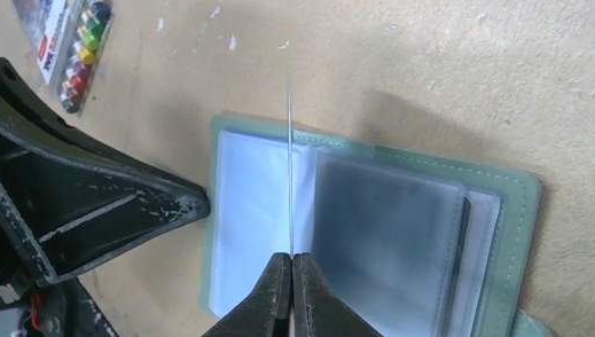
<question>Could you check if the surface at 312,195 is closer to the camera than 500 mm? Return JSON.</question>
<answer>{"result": true}</answer>
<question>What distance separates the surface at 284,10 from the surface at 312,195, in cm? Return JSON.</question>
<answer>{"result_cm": 8.0}</answer>
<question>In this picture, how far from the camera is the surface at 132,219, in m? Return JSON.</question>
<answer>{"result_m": 0.244}</answer>
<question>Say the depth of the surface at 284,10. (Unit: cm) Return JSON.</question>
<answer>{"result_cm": 21.7}</answer>
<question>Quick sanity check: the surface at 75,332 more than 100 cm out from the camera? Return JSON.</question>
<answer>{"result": false}</answer>
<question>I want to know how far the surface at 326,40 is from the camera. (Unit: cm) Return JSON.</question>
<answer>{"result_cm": 20.0}</answer>
